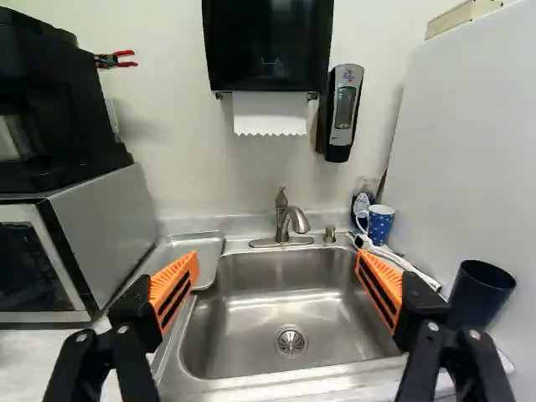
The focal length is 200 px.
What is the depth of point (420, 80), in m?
0.600
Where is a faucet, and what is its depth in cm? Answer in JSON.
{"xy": [302, 228], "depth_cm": 54.0}
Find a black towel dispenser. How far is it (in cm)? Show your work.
Location: (265, 45)
Endpoints: (205, 47), (330, 47)
Apparent size = 330 - 205 = 125 px
Real size ≈ 28.8 cm
Depth = focal length × real size / apparent size = 200 × 28.8 / 125 = 46.1 cm
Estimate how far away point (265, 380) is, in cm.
36.7
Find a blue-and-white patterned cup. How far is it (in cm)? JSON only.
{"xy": [380, 215], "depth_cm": 71.0}
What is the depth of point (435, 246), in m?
0.566
